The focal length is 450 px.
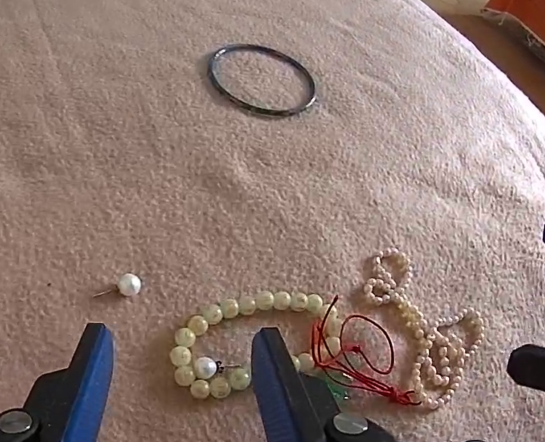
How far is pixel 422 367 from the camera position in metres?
0.191

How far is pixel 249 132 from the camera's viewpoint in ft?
0.788

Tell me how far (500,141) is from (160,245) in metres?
0.284

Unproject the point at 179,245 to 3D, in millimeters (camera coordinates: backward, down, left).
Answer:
(-188, 11, 39)

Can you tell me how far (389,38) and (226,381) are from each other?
1.054ft

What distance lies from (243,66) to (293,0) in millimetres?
130

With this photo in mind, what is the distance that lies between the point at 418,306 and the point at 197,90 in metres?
0.168

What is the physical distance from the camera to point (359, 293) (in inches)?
7.97

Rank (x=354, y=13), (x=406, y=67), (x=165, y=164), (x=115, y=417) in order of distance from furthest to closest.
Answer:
(x=354, y=13) → (x=406, y=67) → (x=165, y=164) → (x=115, y=417)

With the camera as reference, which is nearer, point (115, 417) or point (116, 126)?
point (115, 417)

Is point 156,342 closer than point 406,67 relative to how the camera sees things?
Yes

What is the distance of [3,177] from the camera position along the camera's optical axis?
18.2cm

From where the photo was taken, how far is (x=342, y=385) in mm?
174

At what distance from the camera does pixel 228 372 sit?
163mm

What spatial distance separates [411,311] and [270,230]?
78 mm

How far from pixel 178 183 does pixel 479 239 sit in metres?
0.177

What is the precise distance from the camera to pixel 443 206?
0.257m

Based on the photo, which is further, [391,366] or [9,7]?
[9,7]

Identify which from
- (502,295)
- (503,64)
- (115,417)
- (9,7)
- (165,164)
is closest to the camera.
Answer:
(115,417)

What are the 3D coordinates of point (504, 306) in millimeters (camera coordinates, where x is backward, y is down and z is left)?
(-229, 47, -135)

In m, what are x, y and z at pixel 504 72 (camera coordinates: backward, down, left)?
(-1.220, -0.451, -0.750)

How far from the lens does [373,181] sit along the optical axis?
0.249 meters

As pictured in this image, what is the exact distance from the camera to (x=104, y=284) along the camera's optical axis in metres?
0.168
